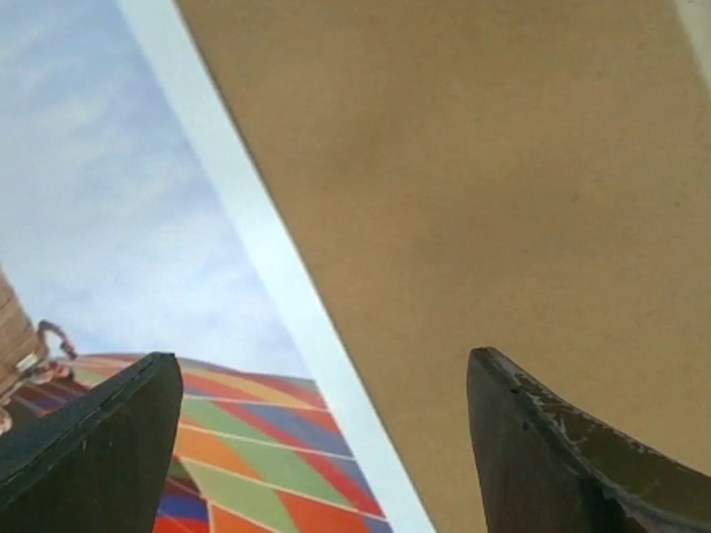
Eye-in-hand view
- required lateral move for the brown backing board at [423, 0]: Right
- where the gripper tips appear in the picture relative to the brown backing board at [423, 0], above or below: Below
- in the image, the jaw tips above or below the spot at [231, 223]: Below
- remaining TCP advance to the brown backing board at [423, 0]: 10.7 cm
